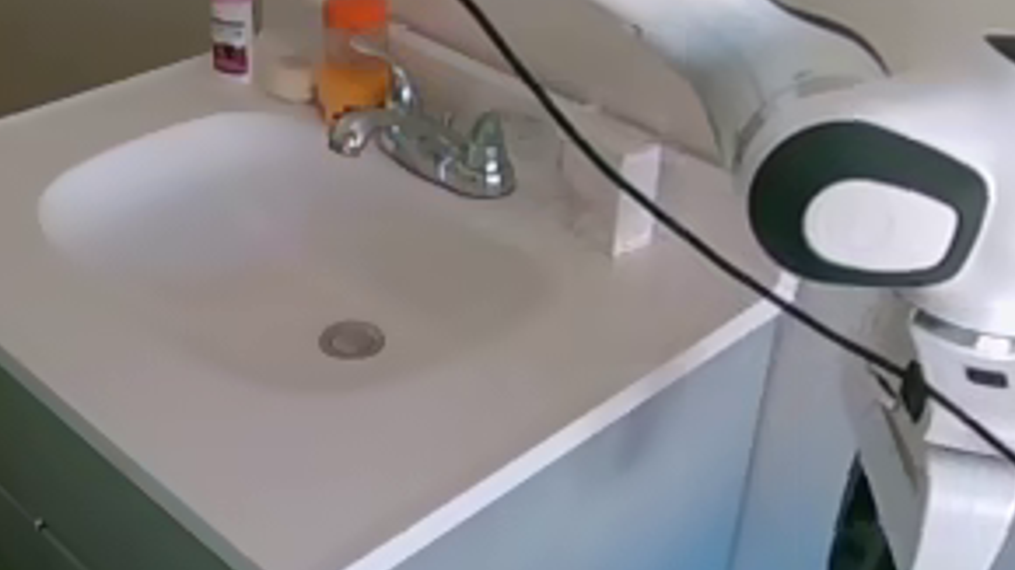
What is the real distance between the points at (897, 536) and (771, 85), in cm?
23.7
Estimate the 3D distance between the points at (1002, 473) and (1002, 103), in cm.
17.6
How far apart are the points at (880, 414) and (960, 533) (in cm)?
11.3
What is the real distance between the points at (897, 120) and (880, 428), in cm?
20.3
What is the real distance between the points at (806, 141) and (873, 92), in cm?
4.3
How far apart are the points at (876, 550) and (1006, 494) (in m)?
0.109
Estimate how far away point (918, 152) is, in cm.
62.2
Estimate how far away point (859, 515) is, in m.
0.800
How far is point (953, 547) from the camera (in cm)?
66.5
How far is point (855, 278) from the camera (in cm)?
64.4
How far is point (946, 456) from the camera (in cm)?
65.9
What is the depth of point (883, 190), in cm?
62.2
